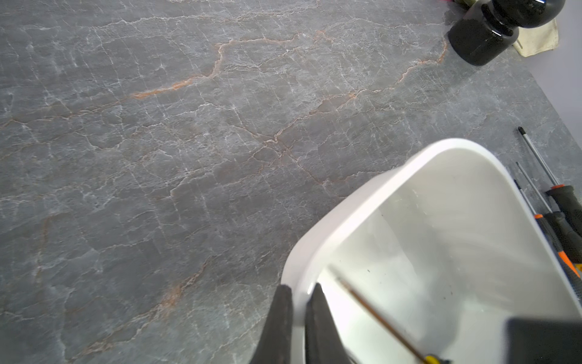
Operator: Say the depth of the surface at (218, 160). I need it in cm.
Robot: ~18.7 centimeters
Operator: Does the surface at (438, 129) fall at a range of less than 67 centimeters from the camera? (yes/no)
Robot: yes
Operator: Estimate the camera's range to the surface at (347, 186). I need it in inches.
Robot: ~8.5 inches
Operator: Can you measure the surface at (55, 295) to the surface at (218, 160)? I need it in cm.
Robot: ~13.5 centimeters
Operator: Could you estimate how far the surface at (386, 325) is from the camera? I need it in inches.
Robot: ~7.1 inches
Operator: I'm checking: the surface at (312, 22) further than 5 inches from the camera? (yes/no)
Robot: yes
